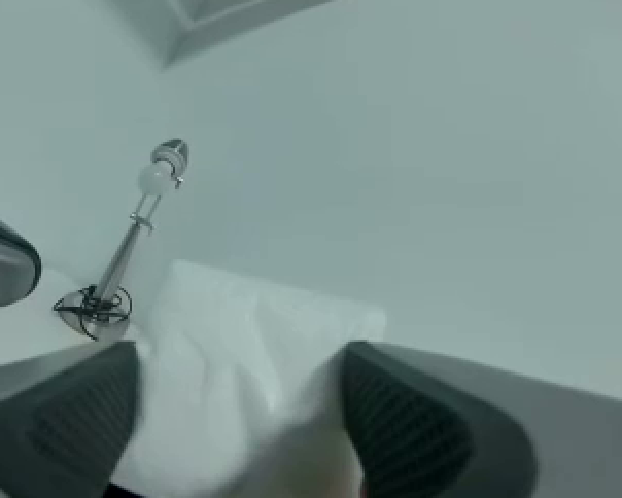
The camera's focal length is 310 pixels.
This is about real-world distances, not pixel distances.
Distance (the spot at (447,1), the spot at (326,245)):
0.760 metres.
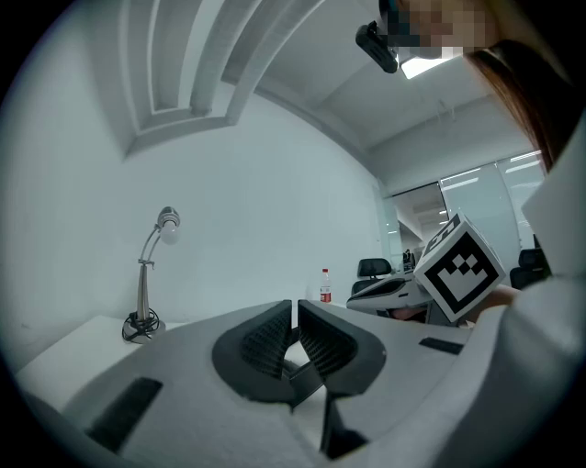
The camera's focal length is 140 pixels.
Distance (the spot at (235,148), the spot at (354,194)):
1.223 metres.
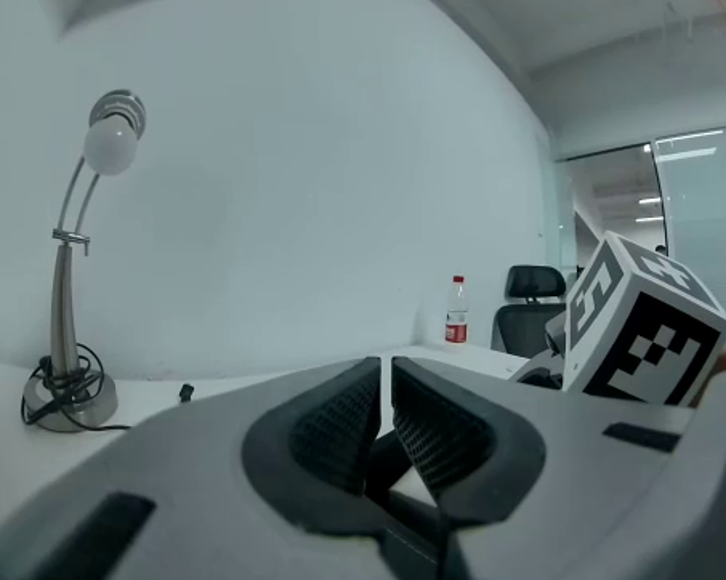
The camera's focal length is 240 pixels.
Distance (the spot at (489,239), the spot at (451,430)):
1.078 metres.
